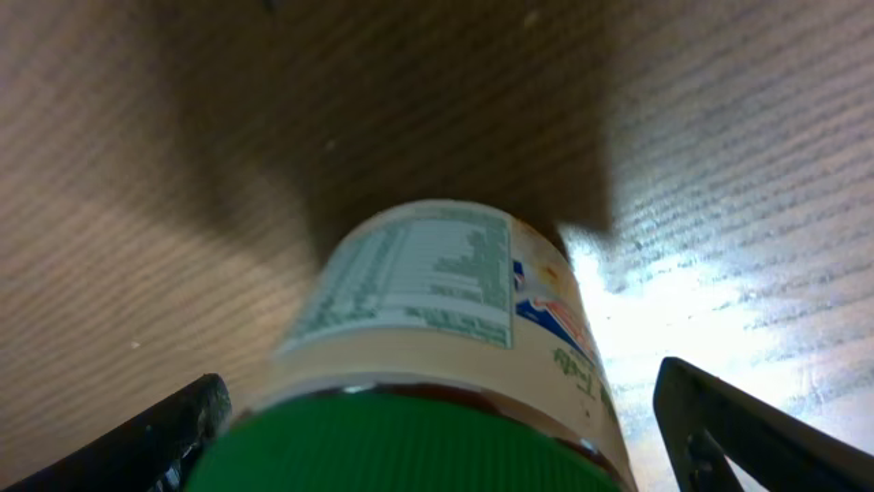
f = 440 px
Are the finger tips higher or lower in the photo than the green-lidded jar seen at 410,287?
lower
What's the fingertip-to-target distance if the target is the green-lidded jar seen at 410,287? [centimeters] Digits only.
3.8
